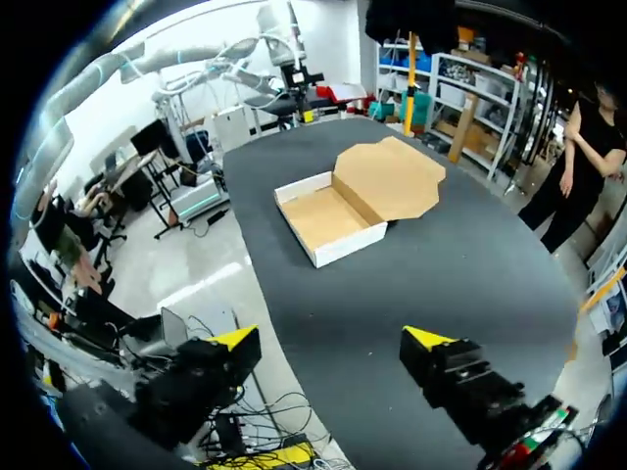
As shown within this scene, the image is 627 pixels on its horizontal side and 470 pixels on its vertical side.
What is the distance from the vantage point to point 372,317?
289mm

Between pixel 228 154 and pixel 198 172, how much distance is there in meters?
1.16

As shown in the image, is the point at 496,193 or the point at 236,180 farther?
the point at 496,193

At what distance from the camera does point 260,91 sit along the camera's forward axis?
1.06m

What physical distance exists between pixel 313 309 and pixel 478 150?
283.7cm

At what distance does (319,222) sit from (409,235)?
0.589 ft

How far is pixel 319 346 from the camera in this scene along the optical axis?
0.877ft

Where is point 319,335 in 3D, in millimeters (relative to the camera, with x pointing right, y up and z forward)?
(-11, -121, 277)

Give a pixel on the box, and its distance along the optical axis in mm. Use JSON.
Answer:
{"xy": [329, 216], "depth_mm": 418}

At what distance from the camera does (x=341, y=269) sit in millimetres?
343

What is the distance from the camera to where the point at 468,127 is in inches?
65.93

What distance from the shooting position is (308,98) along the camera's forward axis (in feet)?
4.11

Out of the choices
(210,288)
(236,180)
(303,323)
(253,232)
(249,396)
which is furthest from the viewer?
(210,288)

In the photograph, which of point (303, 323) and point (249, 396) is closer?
point (303, 323)

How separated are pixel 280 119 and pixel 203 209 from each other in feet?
3.27

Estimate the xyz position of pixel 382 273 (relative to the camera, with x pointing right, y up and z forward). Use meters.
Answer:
(0.092, -0.038, 0.334)

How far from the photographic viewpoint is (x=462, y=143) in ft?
6.02

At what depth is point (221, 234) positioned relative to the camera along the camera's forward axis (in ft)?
4.85
